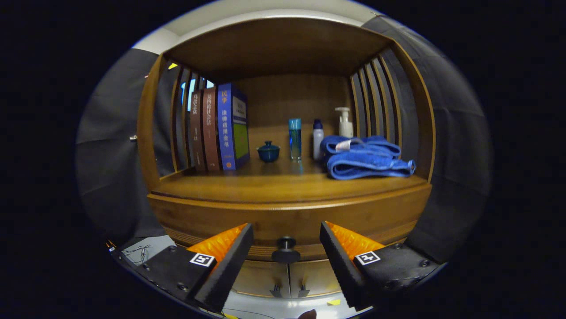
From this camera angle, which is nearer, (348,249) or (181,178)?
(348,249)

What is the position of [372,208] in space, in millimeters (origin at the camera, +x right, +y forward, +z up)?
(115, 162, -65)

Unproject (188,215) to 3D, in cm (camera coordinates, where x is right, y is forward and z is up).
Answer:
(-15.0, 17.1, -8.8)

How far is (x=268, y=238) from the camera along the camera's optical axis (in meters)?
0.174

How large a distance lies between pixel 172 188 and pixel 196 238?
0.368ft

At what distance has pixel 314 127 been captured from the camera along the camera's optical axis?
40.7 centimetres

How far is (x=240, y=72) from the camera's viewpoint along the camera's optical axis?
0.377 metres

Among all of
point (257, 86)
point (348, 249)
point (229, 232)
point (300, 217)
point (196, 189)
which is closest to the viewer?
point (348, 249)

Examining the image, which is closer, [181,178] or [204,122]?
[181,178]

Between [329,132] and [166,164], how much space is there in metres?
1.148

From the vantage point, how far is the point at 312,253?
172mm

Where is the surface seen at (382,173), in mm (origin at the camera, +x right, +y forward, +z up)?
(171, 216, -15)

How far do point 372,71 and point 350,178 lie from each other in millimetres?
389

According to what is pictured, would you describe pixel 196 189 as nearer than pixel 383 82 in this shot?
Yes

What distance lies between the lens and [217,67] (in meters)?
0.300

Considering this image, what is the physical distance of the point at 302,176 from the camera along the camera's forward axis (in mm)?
278

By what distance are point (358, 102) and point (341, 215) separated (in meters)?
0.470

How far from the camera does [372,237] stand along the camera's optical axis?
6.92 inches

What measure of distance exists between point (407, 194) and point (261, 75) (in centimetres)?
57.2

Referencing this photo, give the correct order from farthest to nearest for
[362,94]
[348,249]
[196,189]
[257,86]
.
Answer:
[257,86], [362,94], [196,189], [348,249]

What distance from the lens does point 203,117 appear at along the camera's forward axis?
318 mm

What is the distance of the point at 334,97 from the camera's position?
456 millimetres

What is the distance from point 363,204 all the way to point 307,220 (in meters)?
0.076
